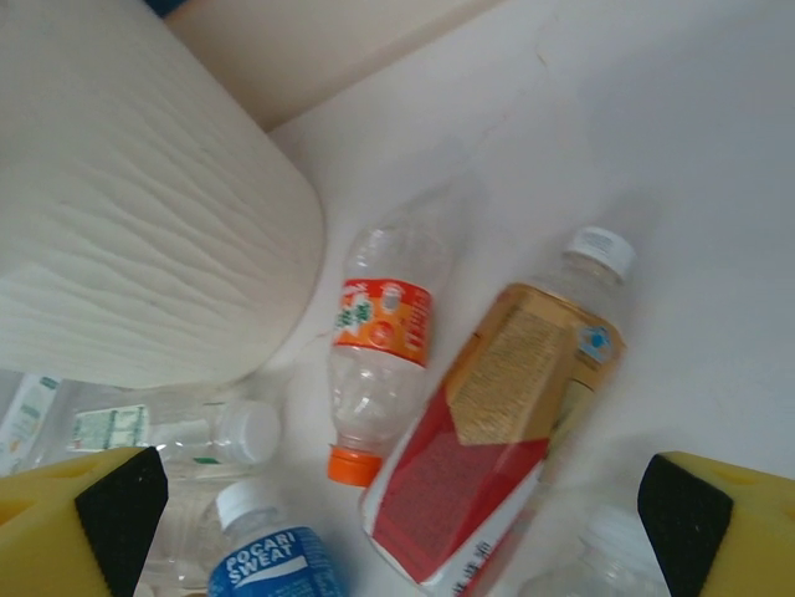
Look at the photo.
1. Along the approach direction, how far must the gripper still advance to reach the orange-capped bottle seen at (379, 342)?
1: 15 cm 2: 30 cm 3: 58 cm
1
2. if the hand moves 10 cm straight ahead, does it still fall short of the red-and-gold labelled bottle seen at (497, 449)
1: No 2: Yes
1
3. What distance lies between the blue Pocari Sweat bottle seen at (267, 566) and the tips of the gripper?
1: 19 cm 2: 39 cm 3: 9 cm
1
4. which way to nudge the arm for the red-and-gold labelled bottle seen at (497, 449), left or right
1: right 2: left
1
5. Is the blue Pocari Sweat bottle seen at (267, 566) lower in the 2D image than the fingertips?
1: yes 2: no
1
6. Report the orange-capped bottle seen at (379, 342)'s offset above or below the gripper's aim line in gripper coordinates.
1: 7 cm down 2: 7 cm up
1
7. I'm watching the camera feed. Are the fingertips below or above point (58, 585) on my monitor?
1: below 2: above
2
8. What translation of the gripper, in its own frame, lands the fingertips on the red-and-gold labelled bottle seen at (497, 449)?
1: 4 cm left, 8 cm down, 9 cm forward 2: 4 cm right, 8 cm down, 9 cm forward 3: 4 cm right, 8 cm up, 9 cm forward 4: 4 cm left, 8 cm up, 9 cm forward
2
